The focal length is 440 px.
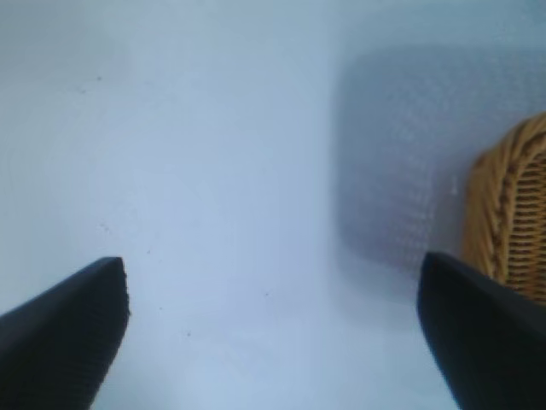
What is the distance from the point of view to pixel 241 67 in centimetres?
28.2

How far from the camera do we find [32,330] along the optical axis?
8.1 centimetres

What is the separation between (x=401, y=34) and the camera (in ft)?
0.921

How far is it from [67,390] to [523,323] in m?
0.091

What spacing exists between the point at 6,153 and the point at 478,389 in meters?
0.301

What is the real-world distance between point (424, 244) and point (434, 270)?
0.208 meters

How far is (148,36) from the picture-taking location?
0.906ft

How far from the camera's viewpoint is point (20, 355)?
0.248 ft

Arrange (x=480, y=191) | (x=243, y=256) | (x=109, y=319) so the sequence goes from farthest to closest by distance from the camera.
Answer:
(x=243, y=256)
(x=480, y=191)
(x=109, y=319)

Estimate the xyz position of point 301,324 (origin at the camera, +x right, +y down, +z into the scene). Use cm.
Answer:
(1.7, 9.5, 32.3)

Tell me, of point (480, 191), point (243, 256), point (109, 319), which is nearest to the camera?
point (109, 319)

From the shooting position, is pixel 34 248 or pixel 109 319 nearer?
pixel 109 319

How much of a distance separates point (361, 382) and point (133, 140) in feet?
0.793

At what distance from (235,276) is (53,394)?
22.7cm

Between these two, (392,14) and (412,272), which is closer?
(392,14)

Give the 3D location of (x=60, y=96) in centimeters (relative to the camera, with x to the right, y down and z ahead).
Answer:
(-13.9, -6.2, 28.2)

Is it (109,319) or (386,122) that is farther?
(386,122)

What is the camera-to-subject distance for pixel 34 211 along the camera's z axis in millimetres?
298

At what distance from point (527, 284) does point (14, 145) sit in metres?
0.353

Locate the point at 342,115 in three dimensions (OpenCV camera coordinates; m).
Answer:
(0.042, -0.051, 0.291)

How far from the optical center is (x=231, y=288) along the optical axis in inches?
12.40

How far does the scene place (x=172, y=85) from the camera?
283 millimetres

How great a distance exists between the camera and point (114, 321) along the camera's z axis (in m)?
0.115
